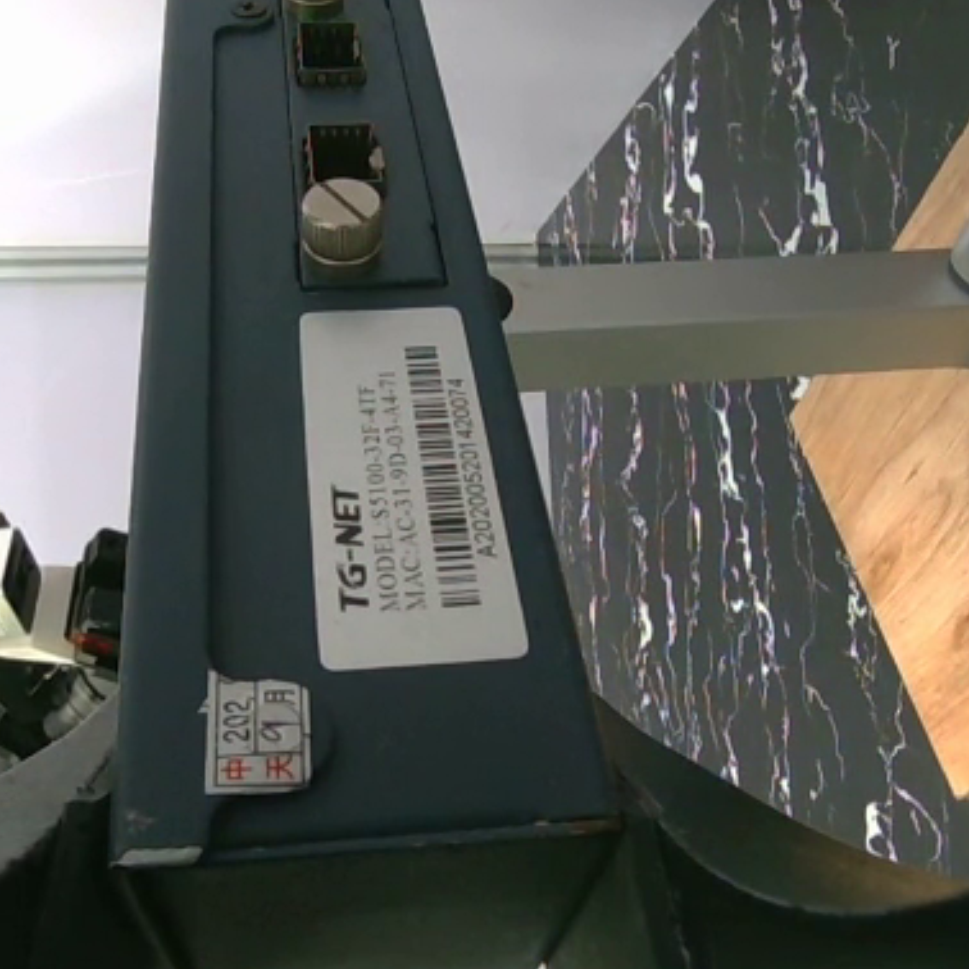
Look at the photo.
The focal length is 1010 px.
In a vertically flipped version of this photo, is the port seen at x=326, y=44 on the left or right? Answer: left
If the robot was trying to centre the port, did its aim overshoot to the left? Answer: no
